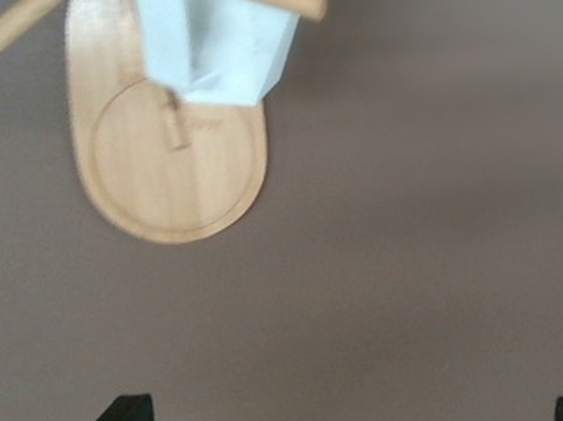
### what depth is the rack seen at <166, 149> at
approx. 52.7 cm

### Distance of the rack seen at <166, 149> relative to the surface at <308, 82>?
approx. 11.8 cm

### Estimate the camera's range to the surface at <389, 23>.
approx. 52.6 cm

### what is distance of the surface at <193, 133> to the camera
approx. 52.4 cm

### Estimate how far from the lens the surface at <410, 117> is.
approx. 54.4 cm

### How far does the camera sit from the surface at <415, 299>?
approx. 58.1 cm

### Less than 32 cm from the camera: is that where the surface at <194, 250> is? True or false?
false

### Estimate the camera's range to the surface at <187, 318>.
approx. 57.0 cm

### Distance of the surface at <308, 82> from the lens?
approx. 53.2 cm

